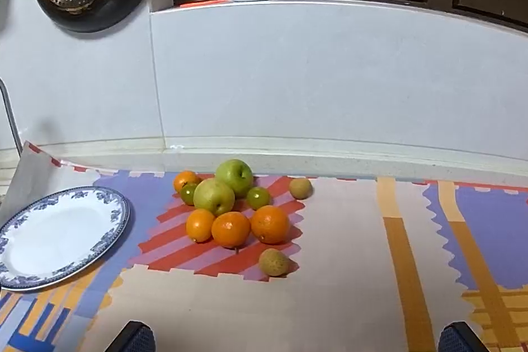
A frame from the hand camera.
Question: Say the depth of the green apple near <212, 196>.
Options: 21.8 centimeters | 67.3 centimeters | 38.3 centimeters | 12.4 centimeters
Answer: 38.3 centimeters

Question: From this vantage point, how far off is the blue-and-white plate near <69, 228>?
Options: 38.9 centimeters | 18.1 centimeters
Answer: 38.9 centimeters

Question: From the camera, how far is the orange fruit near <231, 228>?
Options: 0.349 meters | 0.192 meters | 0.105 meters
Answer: 0.349 meters

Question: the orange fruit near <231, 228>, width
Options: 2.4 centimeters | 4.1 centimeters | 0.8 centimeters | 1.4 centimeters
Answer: 4.1 centimeters

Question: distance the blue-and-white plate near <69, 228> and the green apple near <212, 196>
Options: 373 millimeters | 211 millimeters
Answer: 211 millimeters

